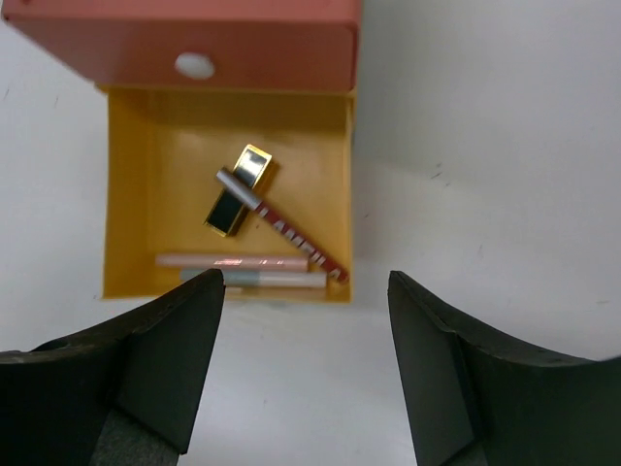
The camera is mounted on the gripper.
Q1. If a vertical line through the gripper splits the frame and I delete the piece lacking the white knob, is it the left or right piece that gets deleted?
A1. right

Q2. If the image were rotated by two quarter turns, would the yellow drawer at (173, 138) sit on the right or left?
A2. right

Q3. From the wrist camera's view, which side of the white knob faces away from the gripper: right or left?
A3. left

